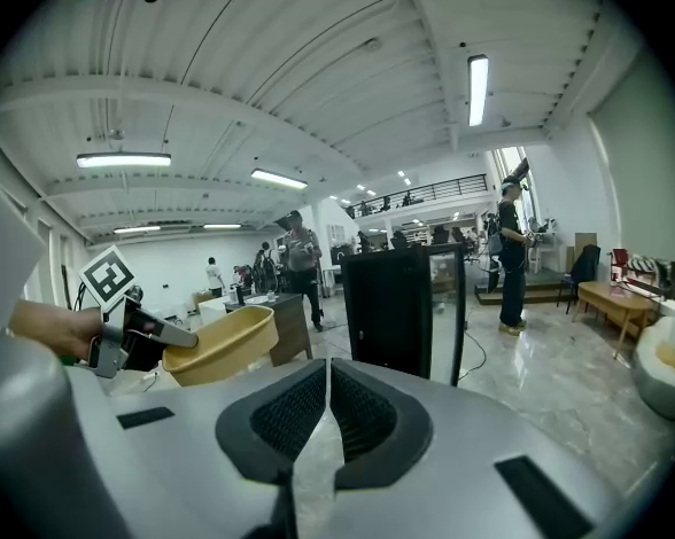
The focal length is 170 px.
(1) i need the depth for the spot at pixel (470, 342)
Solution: Around 155.9 cm.
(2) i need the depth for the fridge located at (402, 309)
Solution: Around 80.4 cm.
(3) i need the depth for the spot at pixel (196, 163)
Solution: Around 199.5 cm.
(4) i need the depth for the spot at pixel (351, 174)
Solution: Around 367.5 cm.
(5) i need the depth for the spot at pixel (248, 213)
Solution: Around 470.9 cm.
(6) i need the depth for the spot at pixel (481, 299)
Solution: Around 239.9 cm.
